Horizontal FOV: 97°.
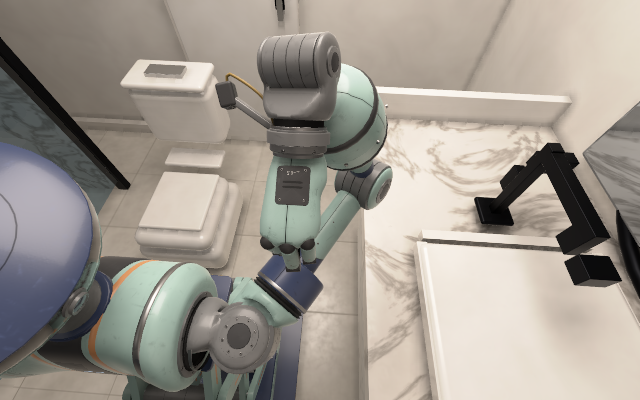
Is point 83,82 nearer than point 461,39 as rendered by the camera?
No

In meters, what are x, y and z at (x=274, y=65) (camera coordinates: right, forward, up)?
(-0.042, 0.262, 0.124)

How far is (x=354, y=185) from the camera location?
1.703 feet

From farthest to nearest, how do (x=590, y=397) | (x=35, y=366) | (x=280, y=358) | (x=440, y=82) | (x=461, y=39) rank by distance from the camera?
(x=440, y=82)
(x=461, y=39)
(x=280, y=358)
(x=590, y=397)
(x=35, y=366)

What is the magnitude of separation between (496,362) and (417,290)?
0.226 m

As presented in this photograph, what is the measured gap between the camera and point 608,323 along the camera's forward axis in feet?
2.242

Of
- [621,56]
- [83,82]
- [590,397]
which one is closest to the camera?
[590,397]

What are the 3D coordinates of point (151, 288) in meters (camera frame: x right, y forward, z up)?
(-0.247, 0.416, -0.130)

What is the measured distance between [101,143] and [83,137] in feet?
2.546

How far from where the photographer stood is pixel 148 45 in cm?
182.9

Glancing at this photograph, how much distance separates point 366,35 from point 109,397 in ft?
7.717

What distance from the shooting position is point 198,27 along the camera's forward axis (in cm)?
162.9

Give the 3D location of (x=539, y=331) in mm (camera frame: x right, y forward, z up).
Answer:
(519, 671, -311)

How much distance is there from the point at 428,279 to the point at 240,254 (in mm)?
1324

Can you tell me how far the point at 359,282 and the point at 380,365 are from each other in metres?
0.934

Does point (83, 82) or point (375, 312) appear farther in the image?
point (83, 82)

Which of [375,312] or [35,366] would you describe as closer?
[35,366]

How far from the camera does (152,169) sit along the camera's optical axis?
2.175 metres

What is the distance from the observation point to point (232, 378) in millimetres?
755

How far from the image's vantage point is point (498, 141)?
1.119m

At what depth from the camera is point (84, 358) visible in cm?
38.7

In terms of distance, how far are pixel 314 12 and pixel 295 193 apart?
5.557 ft

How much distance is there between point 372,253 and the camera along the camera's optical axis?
84.6 cm
